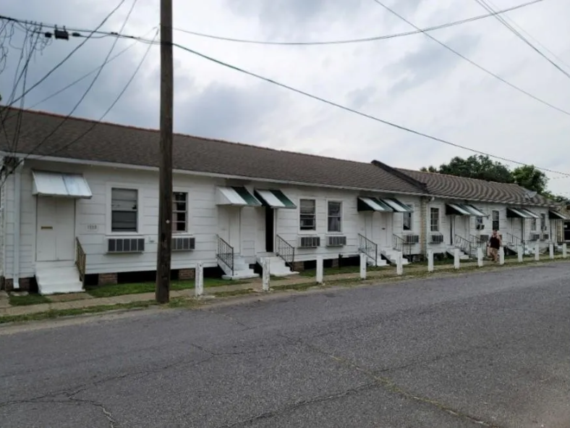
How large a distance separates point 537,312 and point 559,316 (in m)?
0.41

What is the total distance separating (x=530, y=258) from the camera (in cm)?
2552

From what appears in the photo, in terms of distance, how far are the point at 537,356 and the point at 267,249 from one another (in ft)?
38.9

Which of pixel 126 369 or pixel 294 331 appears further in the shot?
pixel 294 331

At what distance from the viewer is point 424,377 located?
5101 millimetres

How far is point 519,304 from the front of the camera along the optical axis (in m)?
9.92

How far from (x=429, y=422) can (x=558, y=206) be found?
38.2m

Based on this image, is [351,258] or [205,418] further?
[351,258]

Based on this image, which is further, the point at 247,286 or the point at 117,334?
the point at 247,286

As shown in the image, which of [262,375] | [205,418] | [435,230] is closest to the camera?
[205,418]

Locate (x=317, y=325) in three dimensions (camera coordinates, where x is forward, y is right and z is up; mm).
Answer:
(7742, 590, -1998)

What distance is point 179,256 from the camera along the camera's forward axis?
1462 centimetres

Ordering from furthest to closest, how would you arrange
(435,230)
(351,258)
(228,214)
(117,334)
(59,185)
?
(435,230)
(351,258)
(228,214)
(59,185)
(117,334)

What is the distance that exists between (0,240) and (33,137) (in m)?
3.09

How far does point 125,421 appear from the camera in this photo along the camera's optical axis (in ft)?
12.7

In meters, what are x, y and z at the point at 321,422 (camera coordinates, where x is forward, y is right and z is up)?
(3.89, 0.33, -1.88)

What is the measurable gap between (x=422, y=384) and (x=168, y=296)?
684cm

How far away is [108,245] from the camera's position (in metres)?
13.0

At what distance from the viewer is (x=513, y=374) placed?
17.2ft

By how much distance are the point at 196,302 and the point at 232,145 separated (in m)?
11.0

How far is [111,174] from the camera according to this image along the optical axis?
13234 mm

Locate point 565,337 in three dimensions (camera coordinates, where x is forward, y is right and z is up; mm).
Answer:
(7035, 4566, -2004)

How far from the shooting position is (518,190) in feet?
120
